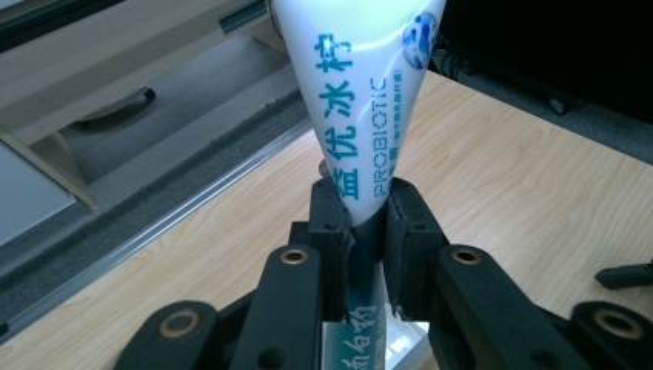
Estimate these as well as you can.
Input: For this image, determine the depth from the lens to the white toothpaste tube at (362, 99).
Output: 7.5 cm
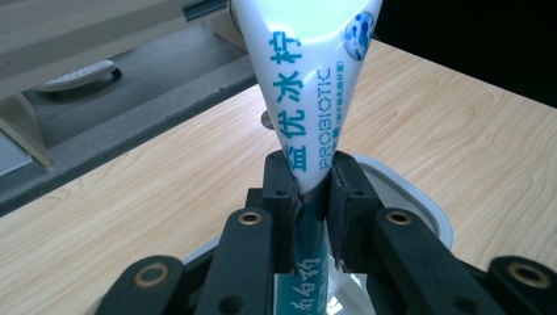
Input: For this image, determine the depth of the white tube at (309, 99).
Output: 7.6 cm
